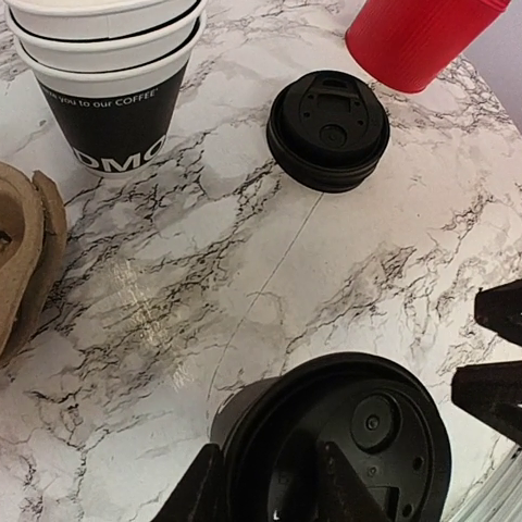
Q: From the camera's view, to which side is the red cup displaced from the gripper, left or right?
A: right
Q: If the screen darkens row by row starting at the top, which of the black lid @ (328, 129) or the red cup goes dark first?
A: the red cup
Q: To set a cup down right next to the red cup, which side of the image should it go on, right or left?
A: right
